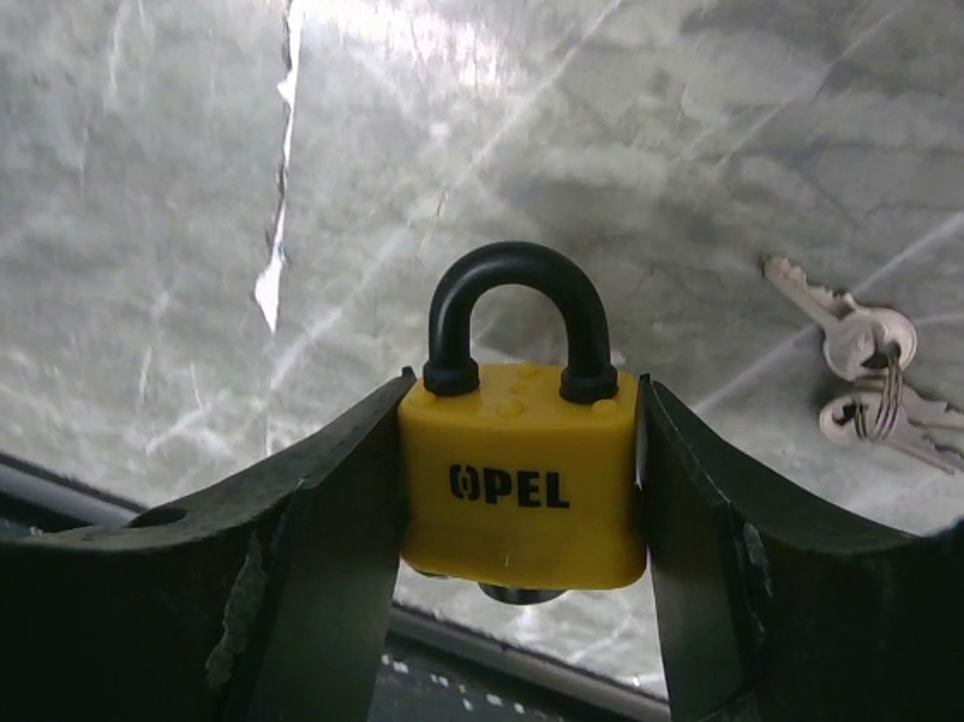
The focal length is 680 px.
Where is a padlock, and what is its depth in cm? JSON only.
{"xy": [522, 465], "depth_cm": 11.8}
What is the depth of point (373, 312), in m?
0.169
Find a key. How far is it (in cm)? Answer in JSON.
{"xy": [860, 331], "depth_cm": 14.5}
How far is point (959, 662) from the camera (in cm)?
3.3
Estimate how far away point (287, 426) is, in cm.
19.9
